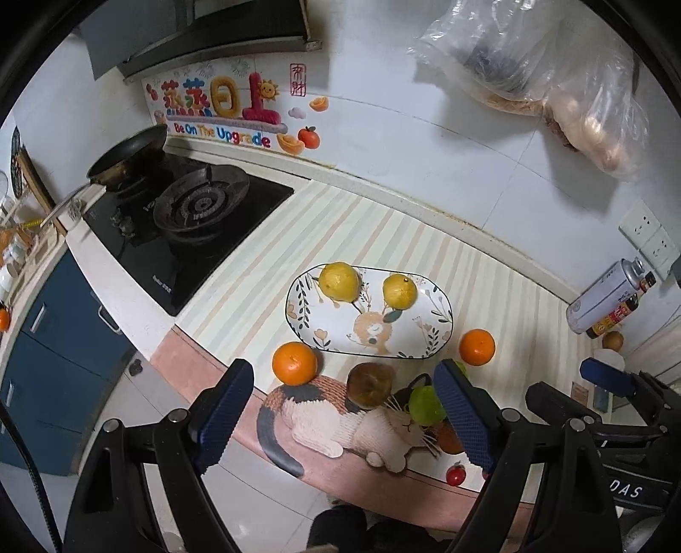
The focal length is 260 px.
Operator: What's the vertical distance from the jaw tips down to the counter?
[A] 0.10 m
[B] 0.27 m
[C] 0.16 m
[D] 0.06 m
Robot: [B]
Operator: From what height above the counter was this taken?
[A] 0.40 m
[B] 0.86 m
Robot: [A]
